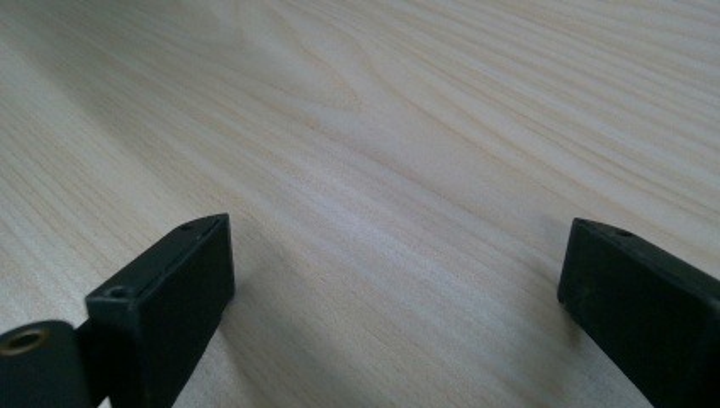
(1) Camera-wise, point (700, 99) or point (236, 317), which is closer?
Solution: point (236, 317)
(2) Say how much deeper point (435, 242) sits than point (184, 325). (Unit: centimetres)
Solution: 4.2 cm
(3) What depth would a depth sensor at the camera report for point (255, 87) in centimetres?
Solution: 13.5 cm
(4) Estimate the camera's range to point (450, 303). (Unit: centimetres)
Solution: 9.8 cm
